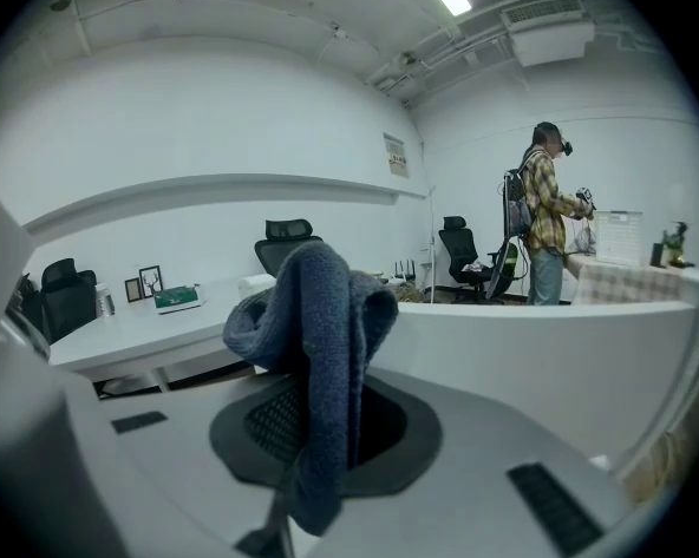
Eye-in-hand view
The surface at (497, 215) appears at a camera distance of 174.6 centimeters.
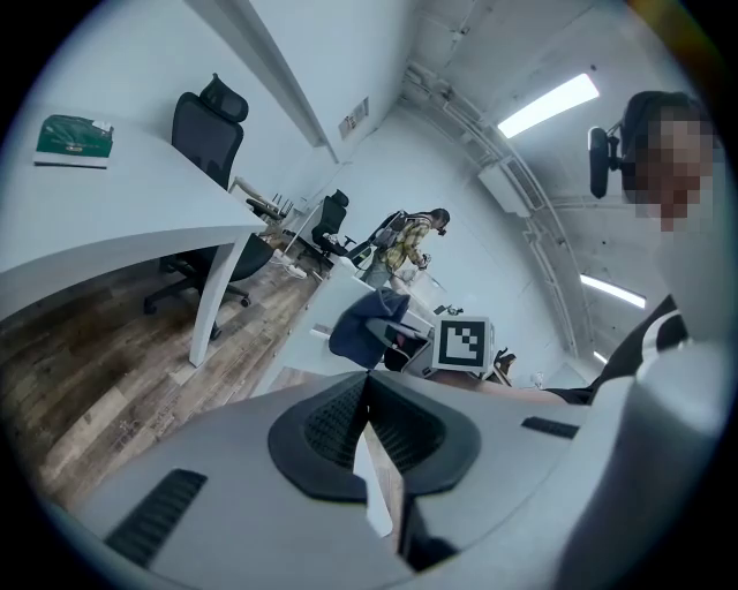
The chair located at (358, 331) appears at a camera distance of 29.6 centimeters.
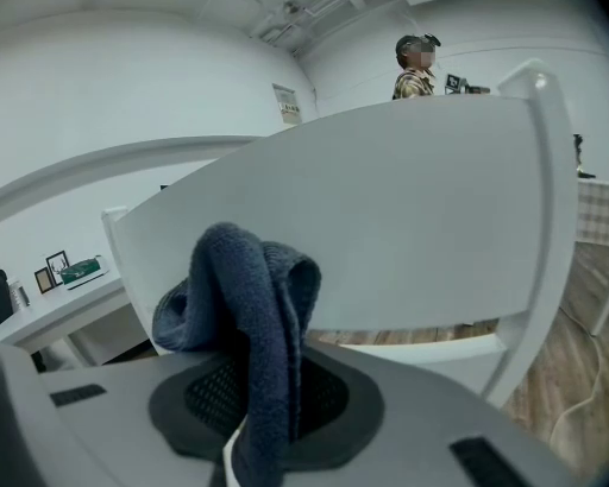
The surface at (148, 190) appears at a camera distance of 97.5 centimeters.
